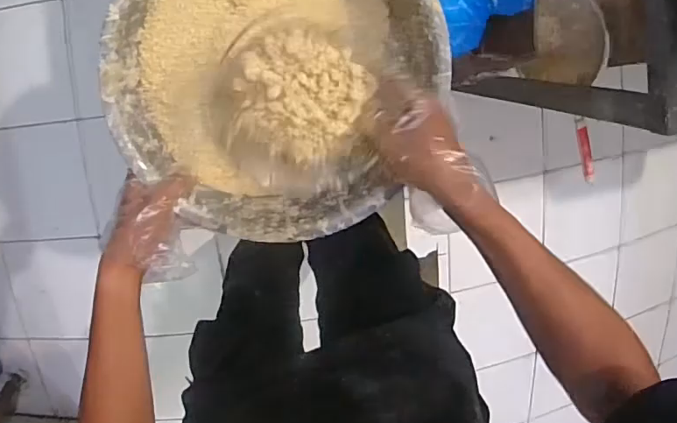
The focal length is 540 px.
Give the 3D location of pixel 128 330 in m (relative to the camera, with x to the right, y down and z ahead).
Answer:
(-0.192, 0.119, 0.470)

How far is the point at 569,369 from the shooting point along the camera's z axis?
40.5cm

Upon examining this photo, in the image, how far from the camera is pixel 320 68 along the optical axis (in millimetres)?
471

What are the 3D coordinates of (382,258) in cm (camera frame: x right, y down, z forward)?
(7.8, 8.3, 94.9)

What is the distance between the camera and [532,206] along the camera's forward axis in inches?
58.28

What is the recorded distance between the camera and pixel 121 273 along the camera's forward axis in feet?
1.573

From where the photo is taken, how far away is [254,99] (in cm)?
48.3

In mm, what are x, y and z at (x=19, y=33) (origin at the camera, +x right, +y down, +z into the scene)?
(-791, -409, 1103)

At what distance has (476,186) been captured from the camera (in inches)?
17.18

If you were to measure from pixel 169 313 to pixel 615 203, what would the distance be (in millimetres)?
1376

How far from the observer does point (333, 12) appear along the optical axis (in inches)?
21.38

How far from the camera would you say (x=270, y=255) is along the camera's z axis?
1.122 m

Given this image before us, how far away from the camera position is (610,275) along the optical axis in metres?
1.634
